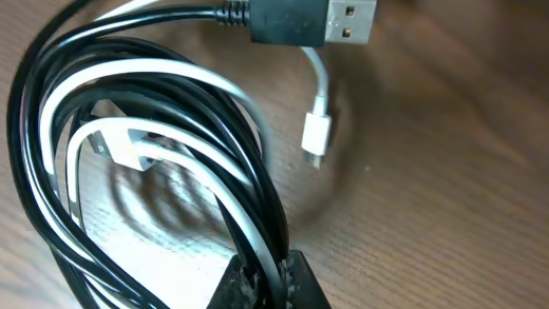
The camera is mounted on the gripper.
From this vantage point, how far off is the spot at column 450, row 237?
0.153 m

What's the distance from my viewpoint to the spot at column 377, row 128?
0.149 m

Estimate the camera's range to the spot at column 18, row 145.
0.104 m

